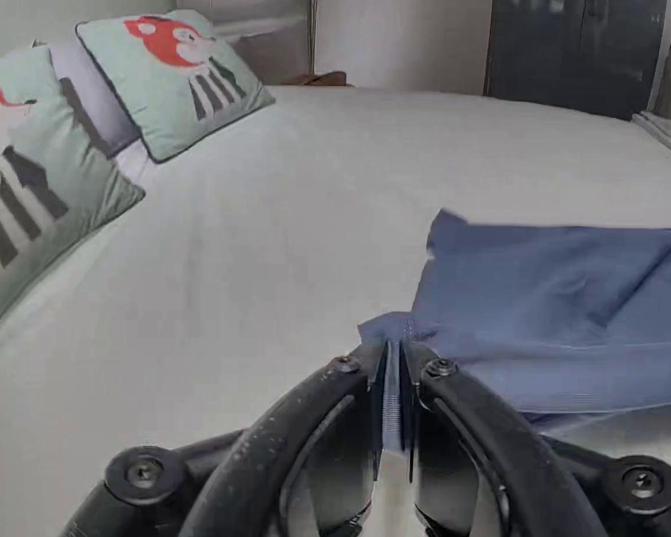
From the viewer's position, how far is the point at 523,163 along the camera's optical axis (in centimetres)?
47.9

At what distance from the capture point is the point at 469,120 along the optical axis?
2.142 feet

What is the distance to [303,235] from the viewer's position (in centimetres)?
37.9

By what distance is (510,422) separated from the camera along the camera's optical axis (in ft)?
0.21

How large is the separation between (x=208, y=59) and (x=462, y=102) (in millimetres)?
678

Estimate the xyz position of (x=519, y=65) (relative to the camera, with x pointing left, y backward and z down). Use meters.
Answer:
(-1.310, -1.833, -1.458)

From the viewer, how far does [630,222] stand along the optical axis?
1.090 ft

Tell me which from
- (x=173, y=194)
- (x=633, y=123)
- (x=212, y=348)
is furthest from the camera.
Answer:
(x=633, y=123)

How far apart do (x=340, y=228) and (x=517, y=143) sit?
43.4 centimetres

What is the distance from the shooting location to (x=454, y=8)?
170.8 centimetres

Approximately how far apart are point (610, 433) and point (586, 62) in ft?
8.93

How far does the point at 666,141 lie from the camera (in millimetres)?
521

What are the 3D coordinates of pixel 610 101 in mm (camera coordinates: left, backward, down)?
(-2121, -1727, -1242)

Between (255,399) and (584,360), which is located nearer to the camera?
(584,360)

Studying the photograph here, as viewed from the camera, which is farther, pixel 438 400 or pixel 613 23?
pixel 613 23

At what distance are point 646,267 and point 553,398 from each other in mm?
193

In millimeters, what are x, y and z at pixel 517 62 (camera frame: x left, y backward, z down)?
(-1287, -1822, -1479)

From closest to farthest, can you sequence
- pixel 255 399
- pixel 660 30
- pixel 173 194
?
pixel 255 399 → pixel 173 194 → pixel 660 30

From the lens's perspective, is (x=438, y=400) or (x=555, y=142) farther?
(x=555, y=142)

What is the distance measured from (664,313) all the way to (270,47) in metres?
2.17

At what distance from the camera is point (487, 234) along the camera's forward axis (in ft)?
1.08

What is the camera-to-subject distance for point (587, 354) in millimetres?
186

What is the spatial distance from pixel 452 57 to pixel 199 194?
229.1 centimetres
